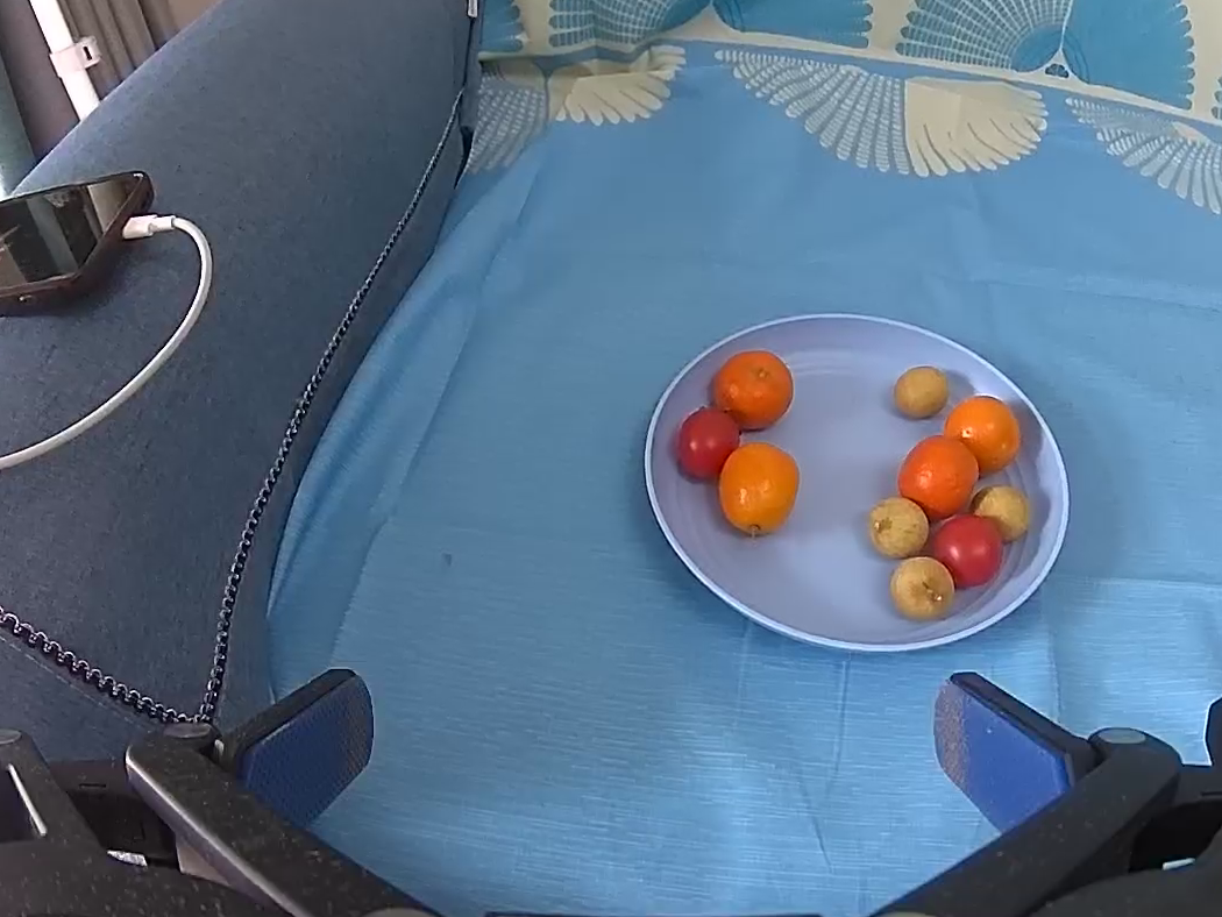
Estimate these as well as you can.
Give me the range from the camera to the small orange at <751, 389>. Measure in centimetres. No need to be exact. Estimated at 41 cm.
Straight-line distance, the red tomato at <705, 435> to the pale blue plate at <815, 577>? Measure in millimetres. My estimate is 81 mm.
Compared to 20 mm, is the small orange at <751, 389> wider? yes
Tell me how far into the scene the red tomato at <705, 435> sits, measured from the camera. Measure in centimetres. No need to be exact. About 39 cm.
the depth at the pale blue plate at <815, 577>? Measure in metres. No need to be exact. The pale blue plate at <815, 577> sits about 0.37 m away.
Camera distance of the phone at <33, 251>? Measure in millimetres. Approximately 277 mm.
